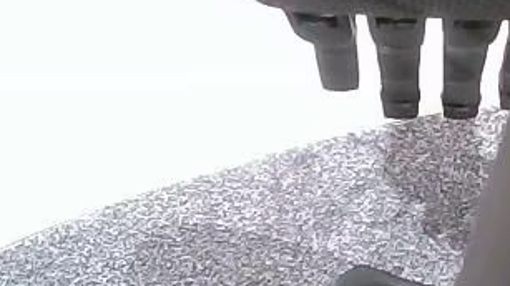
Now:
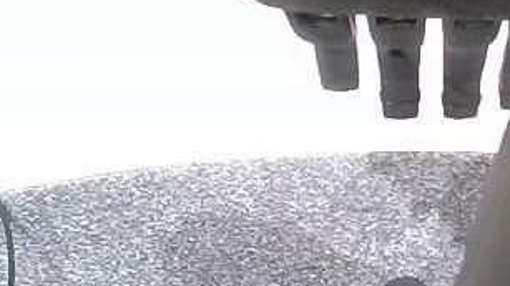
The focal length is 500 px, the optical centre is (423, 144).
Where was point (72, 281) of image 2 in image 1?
out of view
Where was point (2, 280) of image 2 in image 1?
out of view
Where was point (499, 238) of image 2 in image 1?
on the gripper
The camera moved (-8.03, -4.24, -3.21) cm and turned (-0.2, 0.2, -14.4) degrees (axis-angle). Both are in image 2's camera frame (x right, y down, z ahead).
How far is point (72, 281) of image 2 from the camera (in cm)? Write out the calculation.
Match in image 1: out of view, so can't triangulate
Estimated depth ≈ 52.4 cm
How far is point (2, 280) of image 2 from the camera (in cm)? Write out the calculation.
Match in image 1: out of view, so can't triangulate
Estimated depth ≈ 51.9 cm
